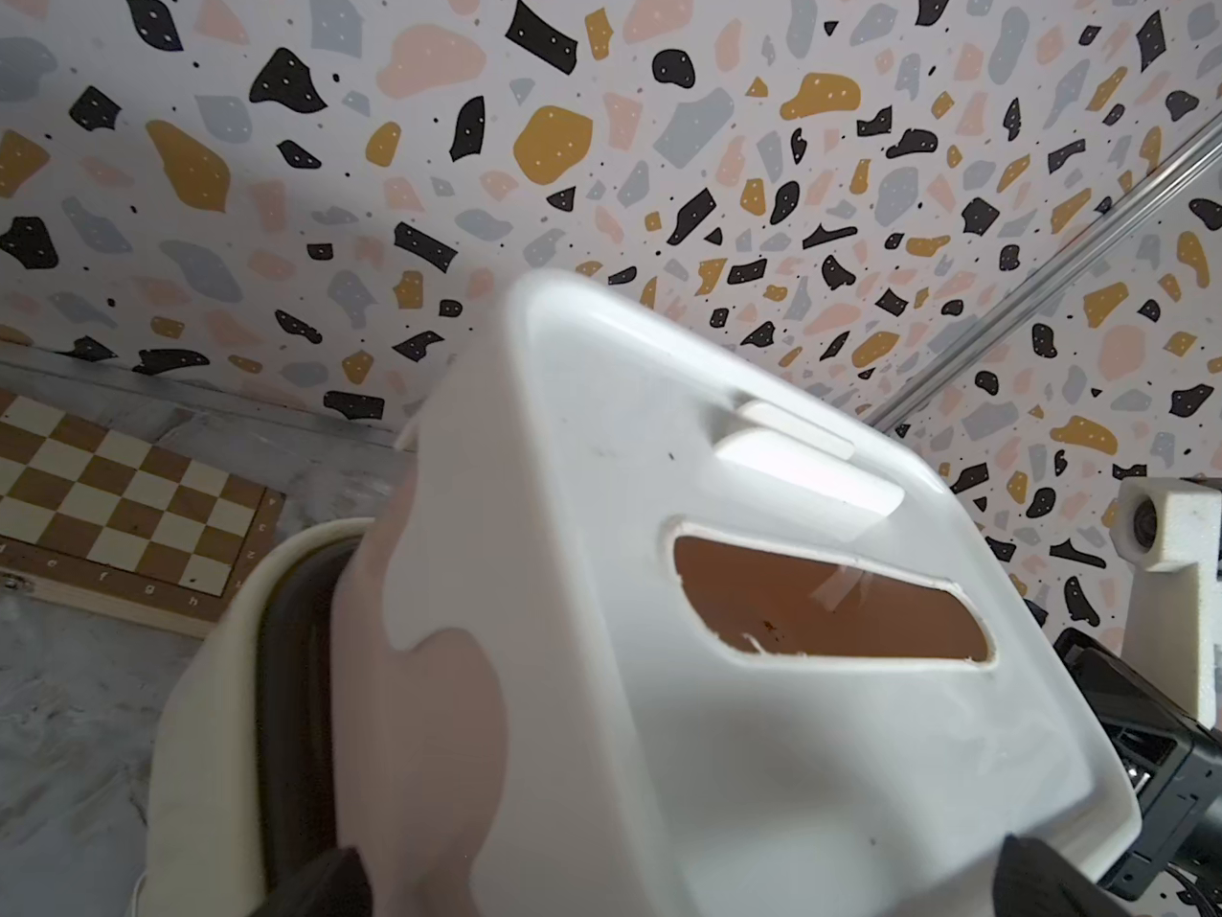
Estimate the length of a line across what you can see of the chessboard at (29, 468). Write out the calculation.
Actual size ≈ 12.6 cm
Opposite edges: (1, 588), (45, 404)
Size in the image = √((45 - 1)² + (588 - 404)²) = 189 px
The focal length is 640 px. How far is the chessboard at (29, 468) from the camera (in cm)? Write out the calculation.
Distance from the camera = focal length × actual size / size in the image = 640 × 12.6 / 189 = 42.7 cm
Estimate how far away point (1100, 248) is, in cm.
79.7
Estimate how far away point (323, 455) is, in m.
0.611
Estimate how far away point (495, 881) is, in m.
0.093
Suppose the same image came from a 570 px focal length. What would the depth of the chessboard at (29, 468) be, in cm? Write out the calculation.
Distance from the camera = focal length × actual size / size in the image = 570 × 12.6 / 189 = 38.0 cm
